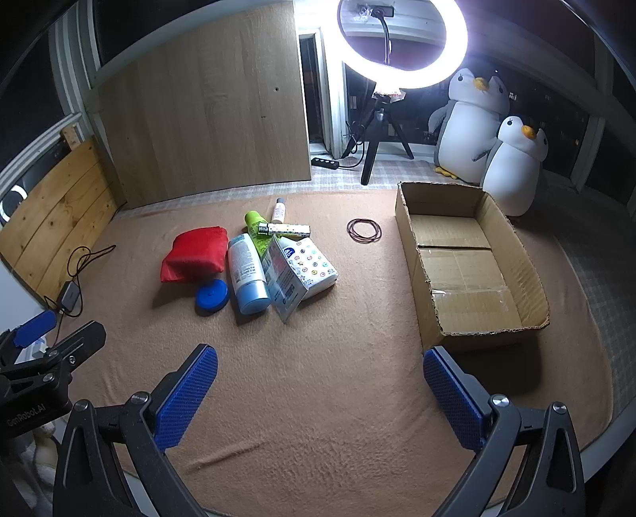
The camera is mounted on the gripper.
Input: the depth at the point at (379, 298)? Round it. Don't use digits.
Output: twelve inches
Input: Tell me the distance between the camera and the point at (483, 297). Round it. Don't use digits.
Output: eleven inches
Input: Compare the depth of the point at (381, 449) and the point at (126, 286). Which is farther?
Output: the point at (126, 286)
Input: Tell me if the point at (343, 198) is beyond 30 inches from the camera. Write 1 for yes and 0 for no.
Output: 0
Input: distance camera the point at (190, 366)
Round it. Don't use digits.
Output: three inches
